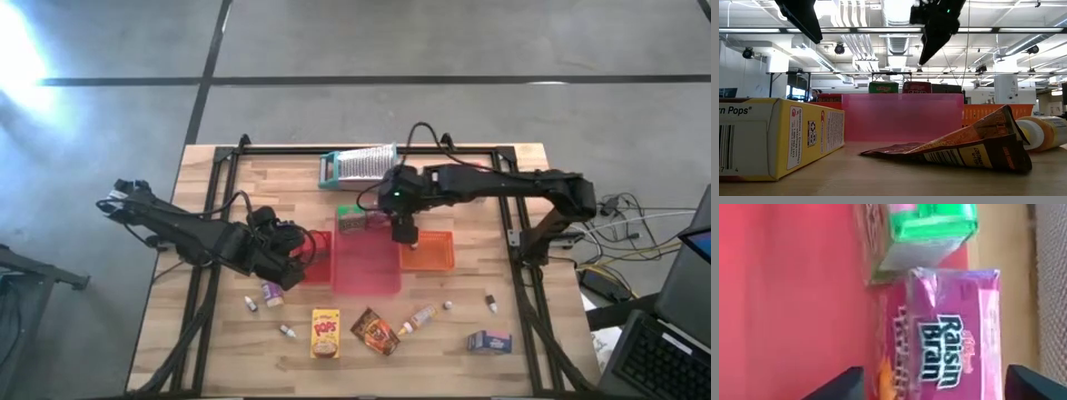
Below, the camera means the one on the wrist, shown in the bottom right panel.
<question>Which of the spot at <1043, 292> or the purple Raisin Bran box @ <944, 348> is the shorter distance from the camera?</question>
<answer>purple Raisin Bran box @ <944, 348></answer>
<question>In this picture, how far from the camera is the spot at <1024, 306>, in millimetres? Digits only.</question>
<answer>302</answer>
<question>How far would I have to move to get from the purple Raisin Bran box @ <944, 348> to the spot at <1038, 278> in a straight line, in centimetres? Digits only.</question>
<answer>16.2</answer>
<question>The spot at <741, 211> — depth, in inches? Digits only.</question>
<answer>10.8</answer>
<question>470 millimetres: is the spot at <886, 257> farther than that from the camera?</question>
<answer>no</answer>
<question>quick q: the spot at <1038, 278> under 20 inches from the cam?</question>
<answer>yes</answer>
